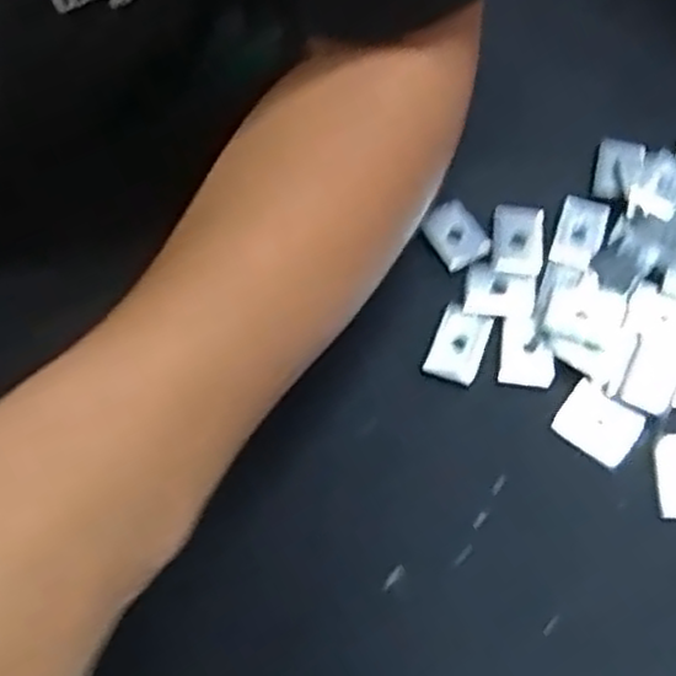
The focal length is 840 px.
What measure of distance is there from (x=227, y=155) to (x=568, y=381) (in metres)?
0.148

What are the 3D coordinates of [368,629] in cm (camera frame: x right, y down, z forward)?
(1.0, 9.4, 27.8)

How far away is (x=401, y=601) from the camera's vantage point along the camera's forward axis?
282 mm

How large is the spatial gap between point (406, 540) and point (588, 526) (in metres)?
0.063

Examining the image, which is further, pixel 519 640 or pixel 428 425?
pixel 428 425

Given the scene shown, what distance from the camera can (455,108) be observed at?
11.42 inches

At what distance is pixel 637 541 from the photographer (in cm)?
28.9

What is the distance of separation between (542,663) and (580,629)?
1.7cm

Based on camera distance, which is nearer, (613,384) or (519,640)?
(519,640)

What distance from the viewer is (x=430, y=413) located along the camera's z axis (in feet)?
1.015

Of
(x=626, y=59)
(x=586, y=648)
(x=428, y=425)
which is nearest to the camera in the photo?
(x=586, y=648)

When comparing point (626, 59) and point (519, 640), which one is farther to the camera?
point (626, 59)

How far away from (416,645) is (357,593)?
2.5cm

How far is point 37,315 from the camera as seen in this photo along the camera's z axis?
304 millimetres

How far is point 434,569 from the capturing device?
0.937 feet

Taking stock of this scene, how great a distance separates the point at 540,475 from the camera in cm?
29.9

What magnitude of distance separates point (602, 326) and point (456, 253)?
0.066 meters

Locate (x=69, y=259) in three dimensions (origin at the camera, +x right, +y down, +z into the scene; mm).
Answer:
(-92, -27, 297)

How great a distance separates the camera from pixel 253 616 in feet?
0.919

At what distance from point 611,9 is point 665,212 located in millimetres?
155

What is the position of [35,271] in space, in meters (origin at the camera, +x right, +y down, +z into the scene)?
(-0.105, -0.024, 0.301)

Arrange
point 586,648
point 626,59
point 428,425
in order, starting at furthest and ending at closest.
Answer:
point 626,59 > point 428,425 > point 586,648

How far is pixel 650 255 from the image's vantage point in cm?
32.0
